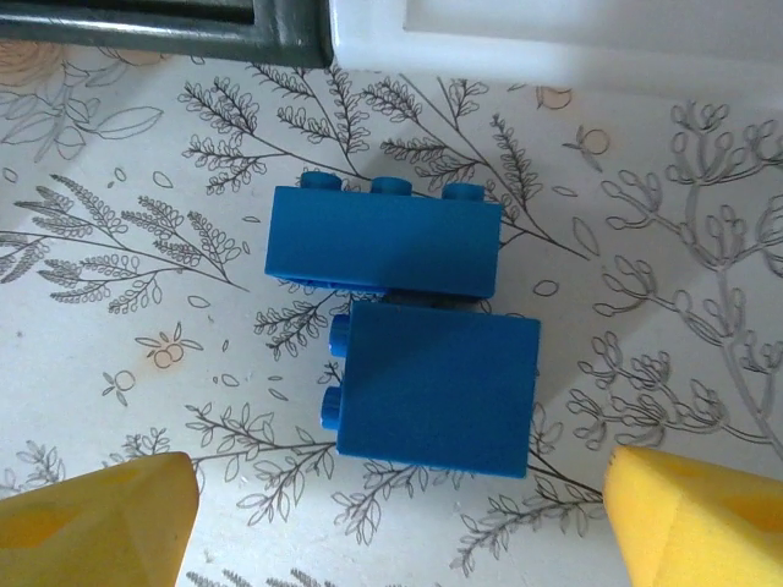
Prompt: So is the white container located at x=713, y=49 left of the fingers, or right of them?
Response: right

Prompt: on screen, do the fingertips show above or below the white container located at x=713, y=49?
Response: below

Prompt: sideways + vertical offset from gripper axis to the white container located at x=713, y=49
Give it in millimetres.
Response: right by 61 mm and up by 76 mm

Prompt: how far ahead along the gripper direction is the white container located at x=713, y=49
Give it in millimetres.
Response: ~34 mm

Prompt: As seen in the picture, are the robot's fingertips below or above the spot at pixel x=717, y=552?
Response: above

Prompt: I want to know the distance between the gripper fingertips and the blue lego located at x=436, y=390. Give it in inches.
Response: ~0.7 in

